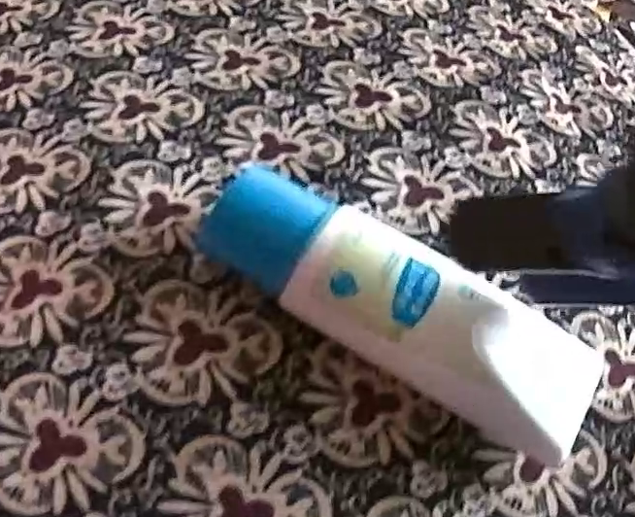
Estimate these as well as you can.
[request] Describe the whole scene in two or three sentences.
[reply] A white tube with a blue cap and a pale yellow-green and blue label lies diagonally on a patterned surface. The surface is covered in repeating cream and dark red floral motifs on a dark background. A blurry black object, likely part of the gripper, extends in from the right edge.
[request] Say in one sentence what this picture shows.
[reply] A white squeeze tube with a blue cap lies on a dark fabric with a floral pattern, with a dark gripper part reaching in from the right.
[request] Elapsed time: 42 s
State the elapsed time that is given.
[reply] The elapsed time is 42 seconds.
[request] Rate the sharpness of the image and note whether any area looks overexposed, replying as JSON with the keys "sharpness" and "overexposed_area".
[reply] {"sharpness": "somewhat blurry", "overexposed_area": "the flat end of the white tube"}
[request] Work out how far the blue cap located at column 267, row 228 is from the camera's viewpoint. (Unit: mm) Format: JSON
[reply] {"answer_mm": 201}
